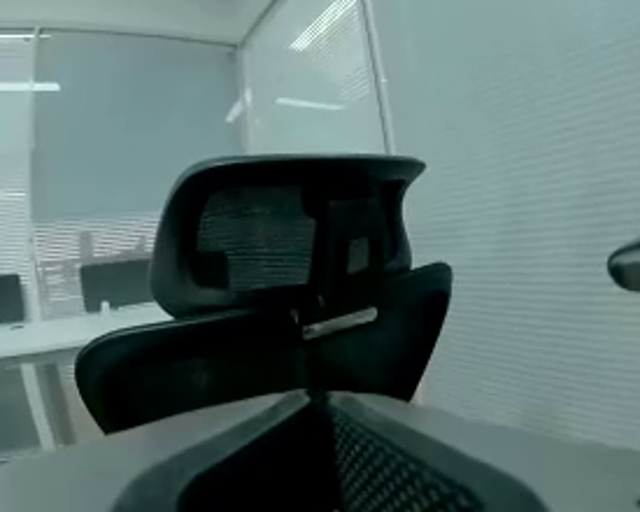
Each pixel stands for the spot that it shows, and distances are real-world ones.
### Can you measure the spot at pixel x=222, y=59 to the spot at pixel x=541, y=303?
7.5 ft.

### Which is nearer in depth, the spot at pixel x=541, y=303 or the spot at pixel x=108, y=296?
The spot at pixel x=541, y=303.

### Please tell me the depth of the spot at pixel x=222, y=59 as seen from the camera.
6.9 ft.

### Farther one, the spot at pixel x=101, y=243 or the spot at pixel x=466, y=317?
The spot at pixel x=101, y=243.

